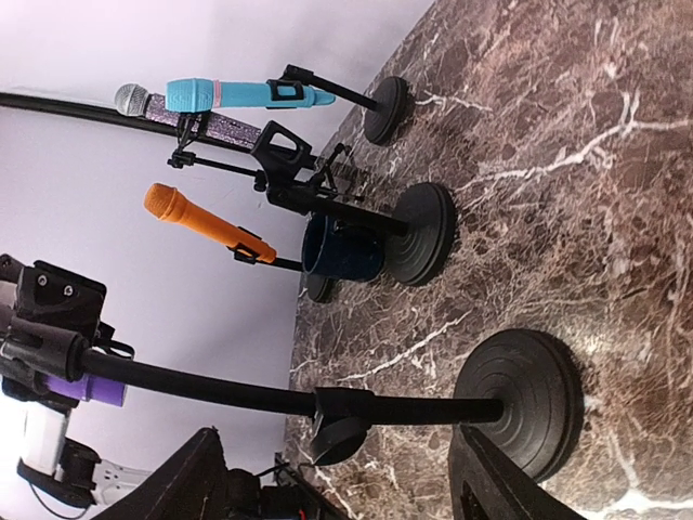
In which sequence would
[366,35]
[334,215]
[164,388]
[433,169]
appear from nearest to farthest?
[164,388]
[334,215]
[433,169]
[366,35]

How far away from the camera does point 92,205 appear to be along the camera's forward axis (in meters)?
0.724

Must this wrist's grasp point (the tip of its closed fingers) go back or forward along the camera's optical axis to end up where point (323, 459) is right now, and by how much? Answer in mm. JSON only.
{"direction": "forward", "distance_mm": 62}

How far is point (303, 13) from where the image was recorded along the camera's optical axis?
1.735 feet

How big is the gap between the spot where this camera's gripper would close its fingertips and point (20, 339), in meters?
0.151

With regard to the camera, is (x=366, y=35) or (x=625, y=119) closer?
(x=625, y=119)

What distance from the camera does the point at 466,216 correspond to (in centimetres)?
32.3

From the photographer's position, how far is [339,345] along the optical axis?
54.0cm

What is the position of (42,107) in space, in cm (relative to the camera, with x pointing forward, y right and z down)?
(70.1, -76.6, -39.9)

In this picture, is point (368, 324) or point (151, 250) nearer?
point (368, 324)

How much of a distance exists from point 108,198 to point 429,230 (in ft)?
2.442

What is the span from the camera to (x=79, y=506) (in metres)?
0.369

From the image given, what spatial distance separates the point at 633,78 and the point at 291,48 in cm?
58.7

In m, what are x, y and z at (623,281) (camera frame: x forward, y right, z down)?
(0.169, 0.164, 0.012)

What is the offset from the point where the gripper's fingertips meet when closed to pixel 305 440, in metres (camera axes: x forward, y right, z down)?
(0.490, -0.053, 0.255)

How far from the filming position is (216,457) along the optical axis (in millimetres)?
90

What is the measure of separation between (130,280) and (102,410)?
28.6cm

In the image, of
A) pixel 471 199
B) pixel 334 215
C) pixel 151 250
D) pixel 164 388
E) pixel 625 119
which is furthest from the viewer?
pixel 151 250

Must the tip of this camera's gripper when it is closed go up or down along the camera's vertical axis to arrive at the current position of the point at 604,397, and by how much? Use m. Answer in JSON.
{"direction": "down", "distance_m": 0.025}

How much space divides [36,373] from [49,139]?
88.9 cm

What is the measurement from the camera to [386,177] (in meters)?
0.502

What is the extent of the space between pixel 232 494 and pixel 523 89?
62.8 centimetres

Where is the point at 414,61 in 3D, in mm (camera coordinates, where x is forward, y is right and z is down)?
(482, 114, -292)

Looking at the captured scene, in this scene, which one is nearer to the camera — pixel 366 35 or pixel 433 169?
pixel 433 169

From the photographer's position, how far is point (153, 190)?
447 millimetres

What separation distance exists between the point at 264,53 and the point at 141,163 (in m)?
0.413

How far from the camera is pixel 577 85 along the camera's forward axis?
0.699 feet
